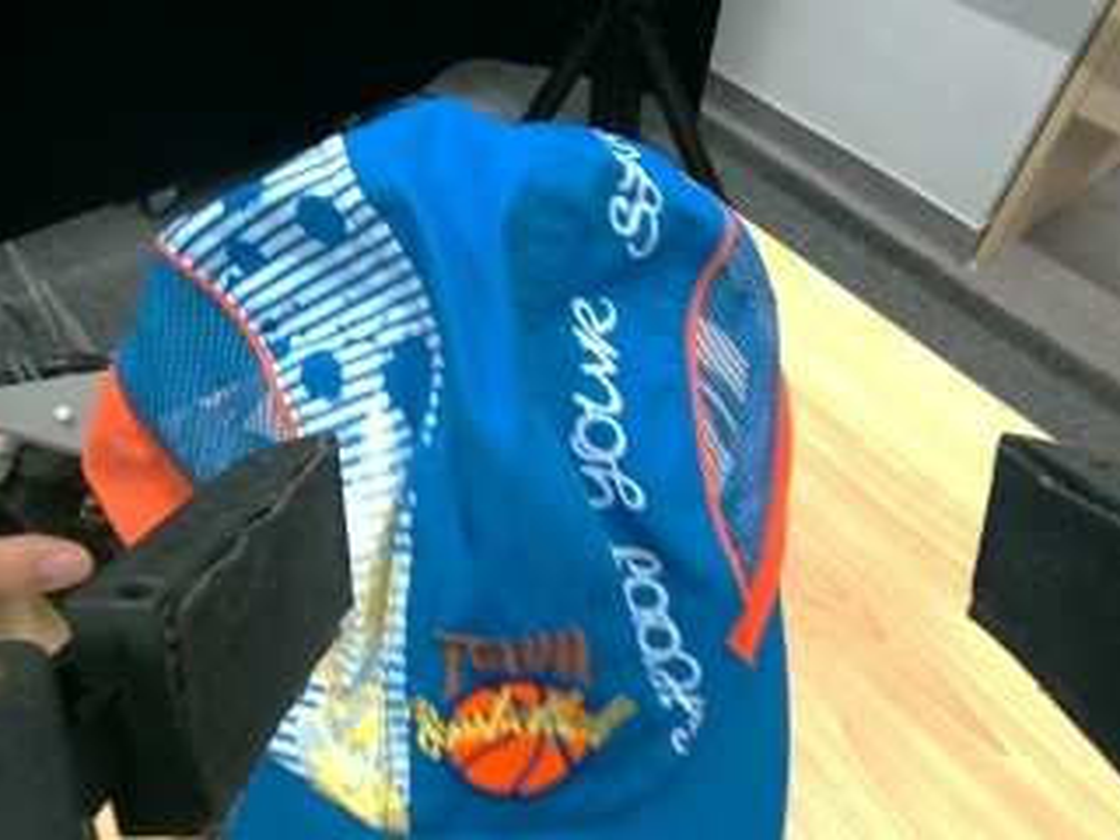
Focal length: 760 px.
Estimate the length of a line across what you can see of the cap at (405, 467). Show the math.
Physical size ≈ 18.4 cm
Edges: (85, 467), (785, 467)
Size in pixels = 785 − 85 = 700 px
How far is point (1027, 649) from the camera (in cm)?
8.4
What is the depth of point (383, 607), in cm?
15.8
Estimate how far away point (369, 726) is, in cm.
16.4
